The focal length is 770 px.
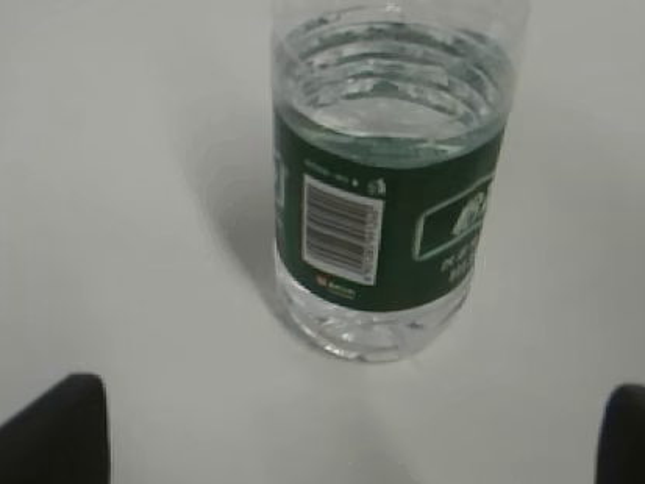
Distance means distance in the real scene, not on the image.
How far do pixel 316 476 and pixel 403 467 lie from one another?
2.3 centimetres

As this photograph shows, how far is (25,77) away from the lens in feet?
1.10

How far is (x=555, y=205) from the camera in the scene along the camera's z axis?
0.916 ft

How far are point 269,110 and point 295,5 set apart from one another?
9.4cm

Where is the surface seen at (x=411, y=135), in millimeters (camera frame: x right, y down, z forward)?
(20, -24, 169)

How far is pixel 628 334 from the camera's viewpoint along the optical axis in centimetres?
23.5

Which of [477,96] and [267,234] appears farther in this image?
[267,234]

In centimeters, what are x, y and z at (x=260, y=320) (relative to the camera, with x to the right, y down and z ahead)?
(-1.9, 2.4, 23.8)

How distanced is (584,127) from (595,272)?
0.283ft

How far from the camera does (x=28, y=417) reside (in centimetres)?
10.3

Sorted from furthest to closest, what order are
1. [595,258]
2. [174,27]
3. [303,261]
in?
[174,27], [595,258], [303,261]

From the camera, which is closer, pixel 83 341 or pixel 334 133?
pixel 334 133

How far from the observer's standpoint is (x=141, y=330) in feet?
0.77

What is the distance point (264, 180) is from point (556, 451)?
0.14 m

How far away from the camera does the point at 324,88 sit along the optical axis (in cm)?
17.4

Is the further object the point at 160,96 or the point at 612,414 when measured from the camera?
the point at 160,96

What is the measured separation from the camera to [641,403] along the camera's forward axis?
10.8 centimetres

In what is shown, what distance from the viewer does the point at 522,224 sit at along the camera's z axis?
0.890 ft

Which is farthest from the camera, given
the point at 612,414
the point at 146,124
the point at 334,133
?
the point at 146,124

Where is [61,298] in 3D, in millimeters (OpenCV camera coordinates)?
(-81, 18, 244)

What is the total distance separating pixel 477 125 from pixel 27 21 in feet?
0.91

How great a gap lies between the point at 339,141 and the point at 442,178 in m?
0.03

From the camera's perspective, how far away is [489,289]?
248 mm
